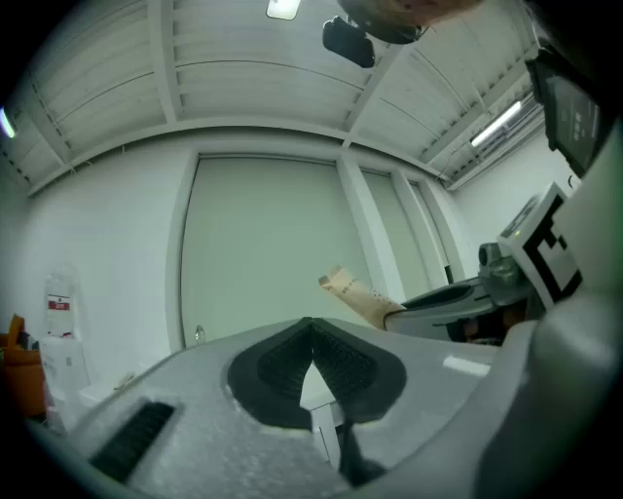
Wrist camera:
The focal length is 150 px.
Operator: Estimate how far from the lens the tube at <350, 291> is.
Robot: 0.17 m
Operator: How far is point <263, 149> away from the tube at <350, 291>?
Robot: 1.73 m
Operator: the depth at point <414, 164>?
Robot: 2.10 m
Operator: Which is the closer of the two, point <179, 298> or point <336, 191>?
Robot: point <179, 298>
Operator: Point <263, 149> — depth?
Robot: 1.37 m
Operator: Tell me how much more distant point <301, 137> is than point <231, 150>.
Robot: 0.20 m
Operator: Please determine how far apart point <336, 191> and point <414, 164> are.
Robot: 1.86 m
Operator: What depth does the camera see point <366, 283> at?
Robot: 1.27 m
